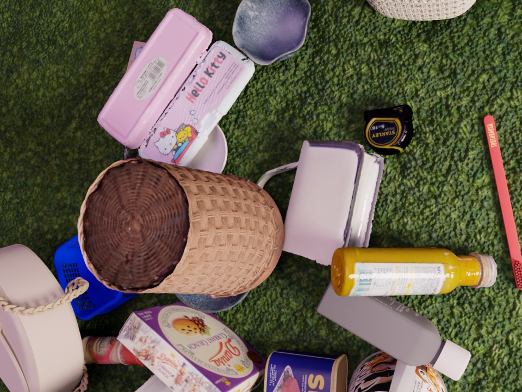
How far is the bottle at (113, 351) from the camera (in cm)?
71.2
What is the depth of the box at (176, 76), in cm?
68.4
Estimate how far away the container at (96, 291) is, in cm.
72.1
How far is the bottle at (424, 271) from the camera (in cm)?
56.2
